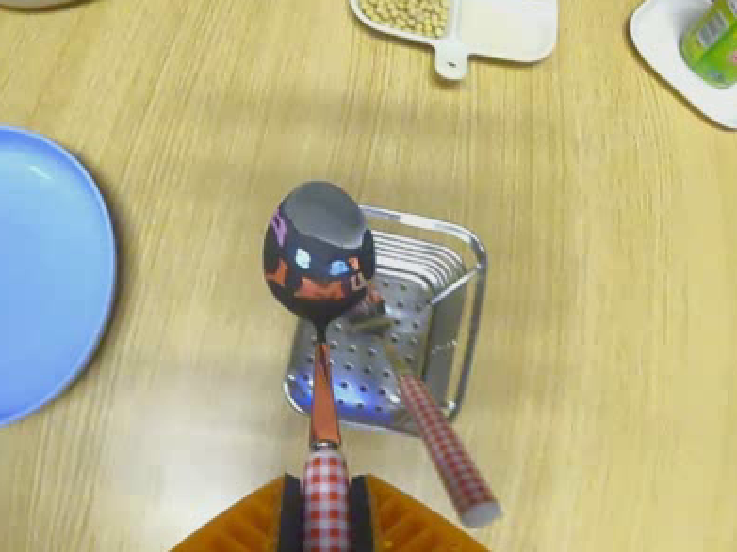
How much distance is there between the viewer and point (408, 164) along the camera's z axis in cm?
37.8

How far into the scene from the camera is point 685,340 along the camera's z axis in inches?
14.05

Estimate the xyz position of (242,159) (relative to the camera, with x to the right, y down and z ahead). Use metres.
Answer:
(-0.078, -0.083, 0.371)

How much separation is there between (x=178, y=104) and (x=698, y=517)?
18.03 inches

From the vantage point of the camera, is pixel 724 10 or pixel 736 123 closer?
pixel 724 10

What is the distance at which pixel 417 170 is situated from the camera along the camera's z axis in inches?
14.88

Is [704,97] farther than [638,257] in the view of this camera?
Yes

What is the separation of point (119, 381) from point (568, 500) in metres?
0.267

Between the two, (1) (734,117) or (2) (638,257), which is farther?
(1) (734,117)

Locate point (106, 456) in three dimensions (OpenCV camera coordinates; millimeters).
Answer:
(-144, 119, 312)

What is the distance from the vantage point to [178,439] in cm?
31.9

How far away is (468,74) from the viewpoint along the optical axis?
402 mm

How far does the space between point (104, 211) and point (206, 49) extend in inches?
6.32

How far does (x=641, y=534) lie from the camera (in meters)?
0.321

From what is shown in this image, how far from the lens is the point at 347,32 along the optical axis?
0.404 m

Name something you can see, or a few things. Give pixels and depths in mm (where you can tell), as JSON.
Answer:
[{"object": "spoon", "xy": [319, 257], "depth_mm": 195}, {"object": "fork", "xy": [432, 436]}, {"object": "holder", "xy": [408, 323], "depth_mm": 341}]

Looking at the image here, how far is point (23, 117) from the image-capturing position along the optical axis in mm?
364

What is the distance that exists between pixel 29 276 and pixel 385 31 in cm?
29.6
